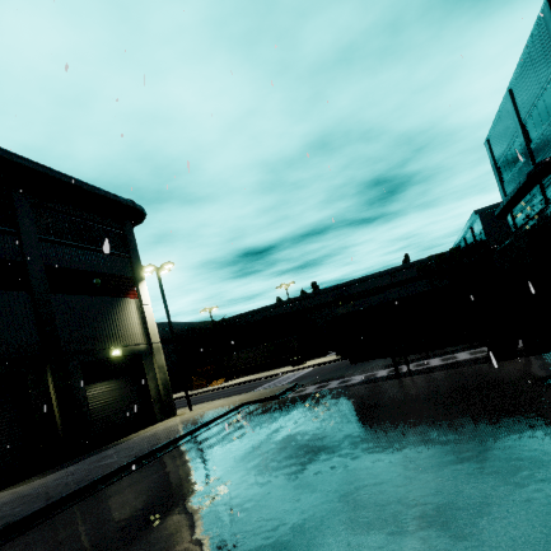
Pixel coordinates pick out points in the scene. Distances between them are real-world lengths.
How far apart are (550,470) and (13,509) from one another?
42.2 feet

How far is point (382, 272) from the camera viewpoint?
69226mm

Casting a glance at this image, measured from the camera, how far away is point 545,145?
2524 cm

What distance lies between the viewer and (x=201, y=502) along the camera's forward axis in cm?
814

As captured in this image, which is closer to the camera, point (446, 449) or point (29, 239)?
point (446, 449)

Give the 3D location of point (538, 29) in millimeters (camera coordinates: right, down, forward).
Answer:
(13278, -12216, 22602)

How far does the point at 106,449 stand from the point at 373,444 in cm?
1386

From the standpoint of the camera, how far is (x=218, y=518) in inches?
276

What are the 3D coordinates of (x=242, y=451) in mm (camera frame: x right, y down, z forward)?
(-1032, 5432, 11935)

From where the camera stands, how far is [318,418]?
14.2 m

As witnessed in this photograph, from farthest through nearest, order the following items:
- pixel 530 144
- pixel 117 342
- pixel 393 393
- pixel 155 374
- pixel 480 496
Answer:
pixel 530 144
pixel 155 374
pixel 117 342
pixel 393 393
pixel 480 496

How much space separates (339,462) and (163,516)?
12.7 ft

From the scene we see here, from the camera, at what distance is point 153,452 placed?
14516 millimetres

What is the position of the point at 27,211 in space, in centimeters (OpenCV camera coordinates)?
(-1201, -295, 1973)

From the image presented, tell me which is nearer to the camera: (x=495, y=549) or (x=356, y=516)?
(x=495, y=549)

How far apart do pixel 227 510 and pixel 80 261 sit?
734 inches

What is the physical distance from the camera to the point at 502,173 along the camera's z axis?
3502 centimetres

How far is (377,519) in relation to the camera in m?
5.54

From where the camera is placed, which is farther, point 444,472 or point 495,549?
point 444,472

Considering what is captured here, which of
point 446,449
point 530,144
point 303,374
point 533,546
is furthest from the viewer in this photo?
point 303,374

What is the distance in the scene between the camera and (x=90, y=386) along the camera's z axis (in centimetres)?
2030

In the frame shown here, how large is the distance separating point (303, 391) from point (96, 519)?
52.1 ft

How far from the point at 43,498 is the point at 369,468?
9605 mm
